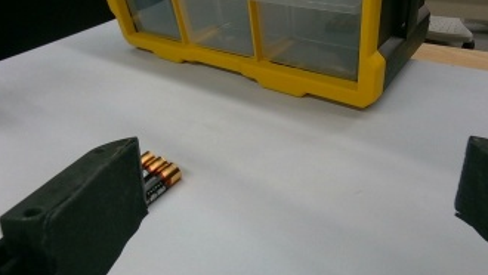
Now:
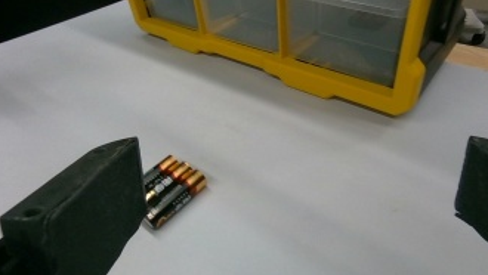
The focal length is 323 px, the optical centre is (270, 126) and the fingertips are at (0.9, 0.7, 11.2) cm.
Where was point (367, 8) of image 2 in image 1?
[328, 7]
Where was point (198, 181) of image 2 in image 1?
[173, 173]
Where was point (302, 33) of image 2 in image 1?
[277, 38]
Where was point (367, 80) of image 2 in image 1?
[336, 76]
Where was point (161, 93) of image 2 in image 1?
[146, 100]
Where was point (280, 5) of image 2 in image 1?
[251, 10]
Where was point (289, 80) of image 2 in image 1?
[265, 82]
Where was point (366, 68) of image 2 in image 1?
[336, 66]
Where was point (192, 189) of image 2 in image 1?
[167, 180]
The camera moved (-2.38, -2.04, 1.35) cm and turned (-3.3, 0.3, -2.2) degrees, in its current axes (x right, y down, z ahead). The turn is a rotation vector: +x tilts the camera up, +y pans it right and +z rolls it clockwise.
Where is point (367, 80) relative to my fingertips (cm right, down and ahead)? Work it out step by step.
In image 1: (336, 76)
Lens distortion: small
With the camera's turn undone = (336, 76) rotated by (3.3, -0.3, 2.2) degrees = (337, 59)
Disparity in x = 337 − 367 = -30 px
Pixels from centre = 337 − 270 = 67 px
Depth = (focal length × move right − pixels from centre × move ahead) / disparity = (323 × (-2.38) − 67 × 1.35) / (-30) = (-768.74 − 90.45) / (-30) = -859.19 / (-30) = 28.6 cm
Right of the camera = (x − centre x) × depth / focal length = (367 − 270) × 28.6 / 323 = 8.6 cm
Down from the camera = (y − centre y) × depth / focal length = (80 − 126) × 28.6 / 323 = -4.1 cm
Offset = (right, down, depth) − fingertips = (8.6, -4.1, 28.6) − (0.9, 0.7, 11.2) = (7.7, -4.8, 17.4) cm
Is that point where the fingertips would close? no
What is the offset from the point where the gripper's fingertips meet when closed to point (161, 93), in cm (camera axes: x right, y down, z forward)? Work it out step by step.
In image 1: (146, 100)
Lens distortion: small
With the camera's turn undone = (146, 100) rotated by (3.3, -0.3, 2.2) degrees = (145, 76)
Disparity in y = 76 − 93 = -17 px
Pixels from centre = 76 − 126 = -50 px
Depth = (focal length × move down − pixels from centre × move ahead) / disparity = (323 × (-2.04) − (-50) × 1.35) / (-17) = (-658.92 − (-67.5)) / (-17) = -591.42 / (-17) = 34.8 cm
Right of the camera = (x − centre x) × depth / focal length = (161 − 270) × 34.8 / 323 = -11.7 cm
Down from the camera = (y − centre y) × depth / focal length = (93 − 126) × 34.8 / 323 = -3.6 cm
Offset = (right, down, depth) − fingertips = (-11.7, -3.6, 34.8) − (0.9, 0.7, 11.2) = (-12.6, -4.3, 23.6) cm
Is that point where the fingertips would close? no
